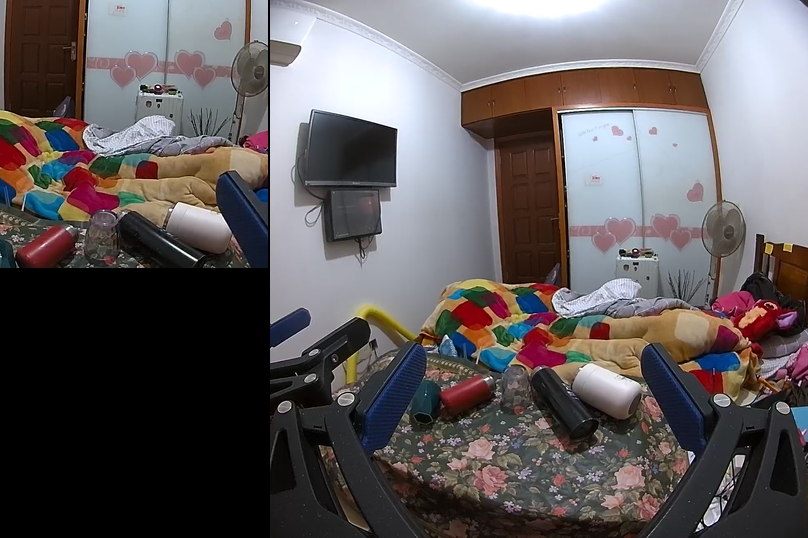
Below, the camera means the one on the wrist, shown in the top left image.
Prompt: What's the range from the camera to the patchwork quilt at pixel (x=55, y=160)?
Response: Maybe 1.095 metres.

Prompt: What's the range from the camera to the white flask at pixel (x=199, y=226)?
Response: Maybe 0.517 metres.

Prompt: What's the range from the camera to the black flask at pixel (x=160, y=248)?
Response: Maybe 0.478 metres.

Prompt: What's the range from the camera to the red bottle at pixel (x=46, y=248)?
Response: Maybe 0.450 metres.

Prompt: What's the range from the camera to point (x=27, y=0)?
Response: Maybe 2.602 metres.

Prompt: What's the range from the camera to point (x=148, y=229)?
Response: Maybe 0.520 metres.

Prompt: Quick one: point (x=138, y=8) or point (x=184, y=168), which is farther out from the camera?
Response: That's point (x=138, y=8).

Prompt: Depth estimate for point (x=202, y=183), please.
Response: That's 0.917 metres.

